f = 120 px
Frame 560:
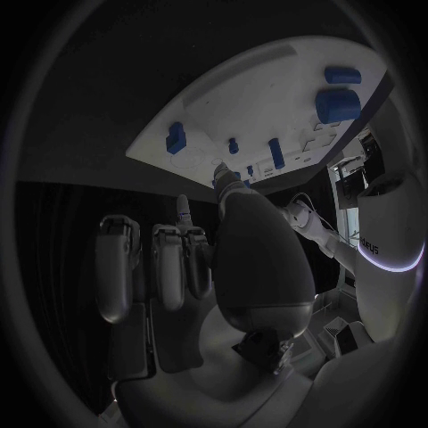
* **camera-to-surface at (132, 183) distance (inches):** 9
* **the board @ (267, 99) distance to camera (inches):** 4
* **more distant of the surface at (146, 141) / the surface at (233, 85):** surface at (146, 141)
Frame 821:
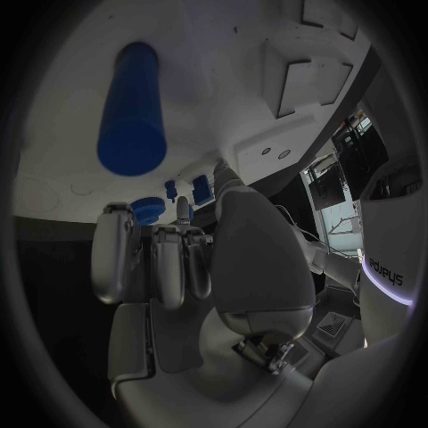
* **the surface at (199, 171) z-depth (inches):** 5
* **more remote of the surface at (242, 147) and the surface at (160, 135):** surface at (242, 147)
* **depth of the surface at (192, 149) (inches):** 4
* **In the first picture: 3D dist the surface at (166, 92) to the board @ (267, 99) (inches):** 4
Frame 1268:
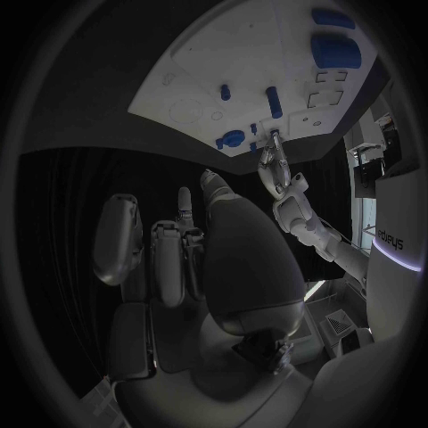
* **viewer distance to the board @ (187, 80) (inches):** 5
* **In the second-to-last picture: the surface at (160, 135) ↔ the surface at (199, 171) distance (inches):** 5
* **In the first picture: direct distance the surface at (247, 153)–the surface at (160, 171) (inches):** 7
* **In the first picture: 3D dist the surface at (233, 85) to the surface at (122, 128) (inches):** 5
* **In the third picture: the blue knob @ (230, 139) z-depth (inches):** 11
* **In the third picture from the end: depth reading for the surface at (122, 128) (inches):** 4
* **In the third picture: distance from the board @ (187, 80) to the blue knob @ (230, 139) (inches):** 7
